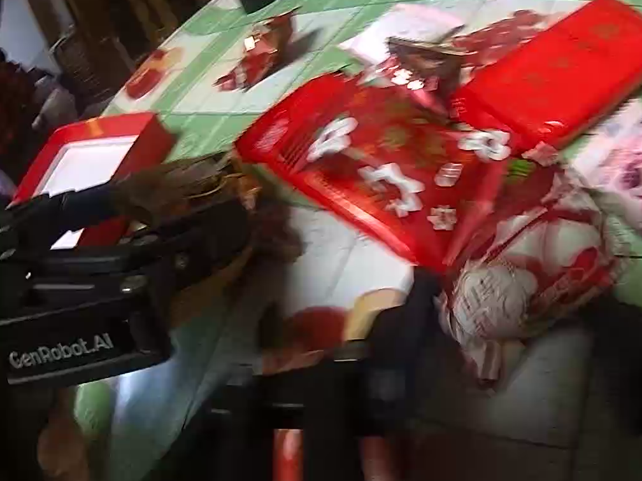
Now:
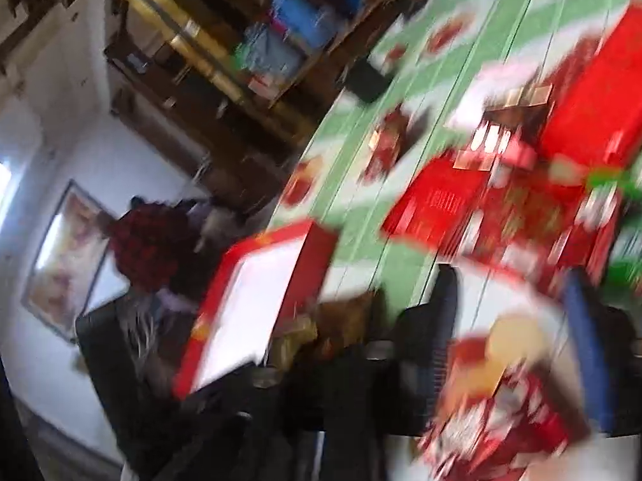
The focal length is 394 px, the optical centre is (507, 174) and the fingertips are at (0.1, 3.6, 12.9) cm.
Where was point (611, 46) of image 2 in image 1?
[569, 26]
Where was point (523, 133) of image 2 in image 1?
[437, 80]
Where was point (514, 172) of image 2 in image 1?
[421, 116]
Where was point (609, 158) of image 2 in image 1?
[547, 133]
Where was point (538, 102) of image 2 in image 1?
[459, 53]
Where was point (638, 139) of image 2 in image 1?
[580, 126]
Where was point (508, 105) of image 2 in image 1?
[422, 45]
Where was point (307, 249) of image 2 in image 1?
[140, 145]
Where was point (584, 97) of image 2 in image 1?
[527, 63]
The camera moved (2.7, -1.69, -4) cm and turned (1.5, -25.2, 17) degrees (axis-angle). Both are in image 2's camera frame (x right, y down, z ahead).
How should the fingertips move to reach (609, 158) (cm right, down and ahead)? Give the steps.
Same point in image 1: (547, 133)
Lens distortion: small
With the camera's turn undone = (547, 133) rotated by (-1.5, 25.2, -17) degrees = (725, 98)
Disparity in x = 725 - 609 = 116 px
Pixels from centre = 725 - 507 = 218 px
Depth = (focal length * move right - pixels from centre * move ahead) / disparity = (394 * 2.7 - 218 * (-4)) / 116 = (1063.8 - (-872)) / 116 = 1935.8 / 116 = 16.7 cm
Right of the camera = (x - centre x) * depth / focal length = (609 - 507) * 16.7 / 394 = 4.3 cm
Down from the camera = (y - centre y) * depth / focal length = (158 - 174) * 16.7 / 394 = -0.7 cm
From the fingertips = (right, down, depth) - fingertips = (4.3, -0.7, 16.7) - (0.1, 3.6, 12.9) = (4.2, -4.3, 3.8) cm
Between the fingers? no
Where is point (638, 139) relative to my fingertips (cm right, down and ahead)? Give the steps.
Same point in image 1: (580, 126)
Lens distortion: small
With the camera's turn undone = (580, 126) rotated by (-1.5, 25.2, -17) degrees = (765, 76)
Disparity in x = 765 - 638 = 127 px
Pixels from centre = 765 - 507 = 258 px
Depth = (focal length * move right - pixels from centre * move ahead) / disparity = (394 * 2.7 - 258 * (-4)) / 127 = (1063.8 - (-1032)) / 127 = 2095.8 / 127 = 16.5 cm
Right of the camera ~ 5.7 cm
Down from the camera ~ -1.6 cm
From the fingertips = (right, down, depth) - fingertips = (5.7, -1.6, 16.5) - (0.1, 3.6, 12.9) = (5.6, -5.2, 3.6) cm
Between the fingers? no
